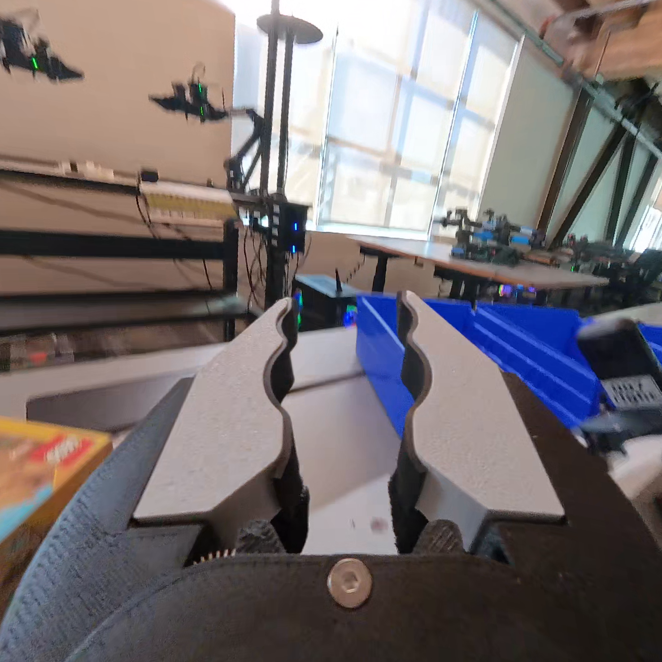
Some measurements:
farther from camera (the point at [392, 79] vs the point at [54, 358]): the point at [392, 79]
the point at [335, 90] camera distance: 2.82m
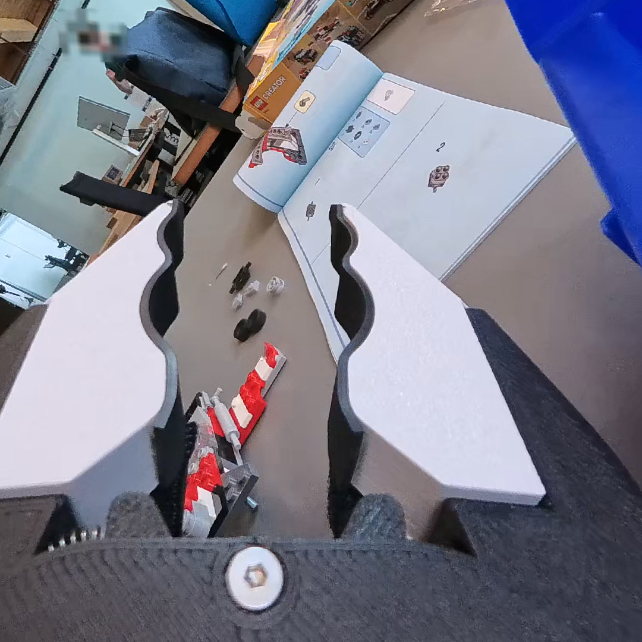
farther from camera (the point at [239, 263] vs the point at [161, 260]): the point at [239, 263]
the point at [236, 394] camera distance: 0.29m
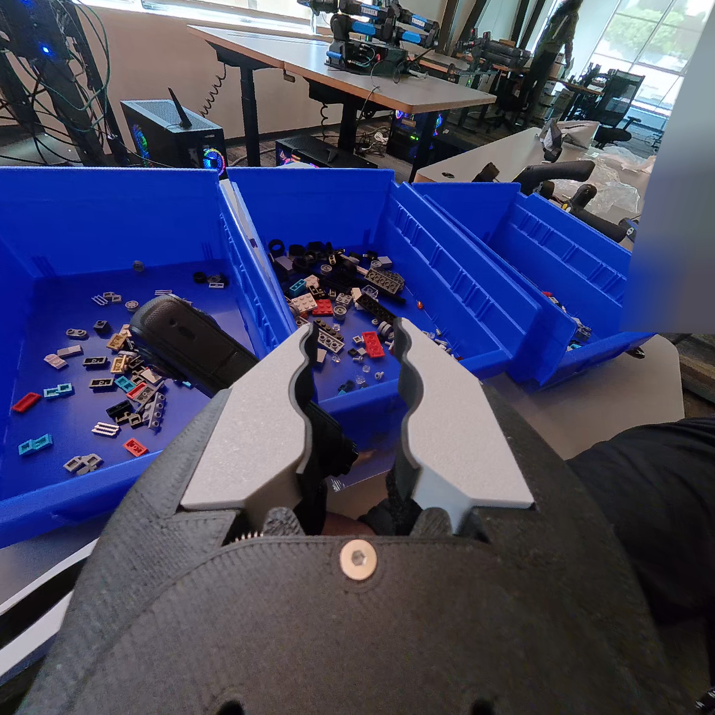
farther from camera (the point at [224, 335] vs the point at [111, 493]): the point at [111, 493]
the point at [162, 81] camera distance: 2.02m
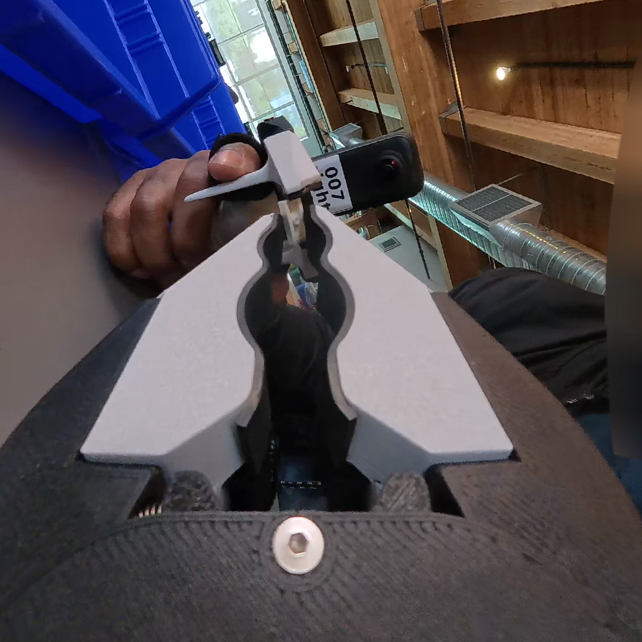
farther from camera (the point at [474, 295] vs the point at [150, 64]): the point at [474, 295]
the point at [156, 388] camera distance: 0.07m
